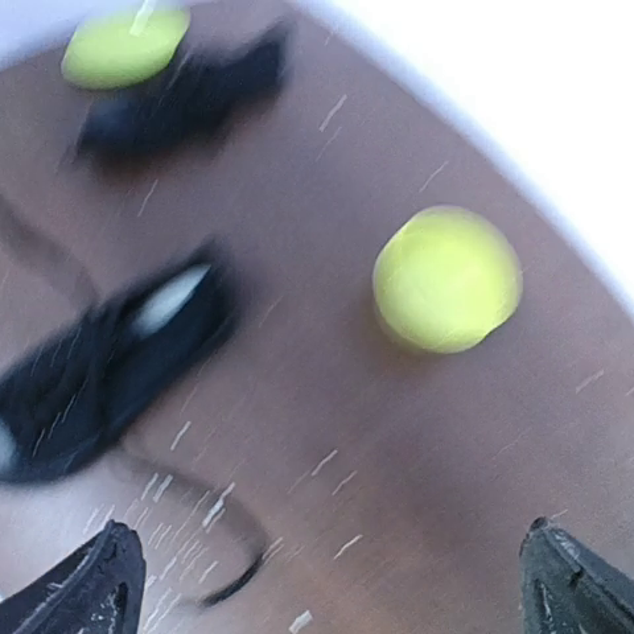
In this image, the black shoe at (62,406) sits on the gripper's left.
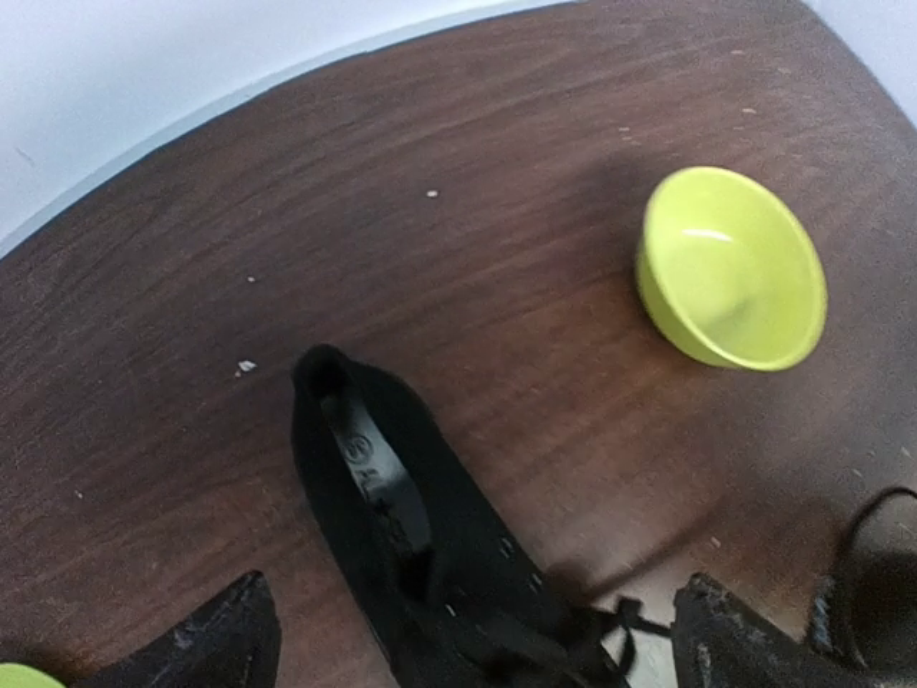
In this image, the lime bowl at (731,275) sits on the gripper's right.
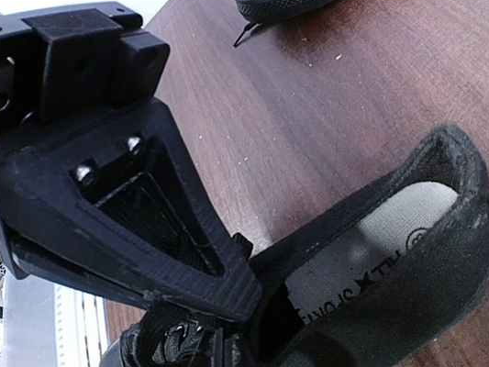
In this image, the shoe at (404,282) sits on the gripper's right.
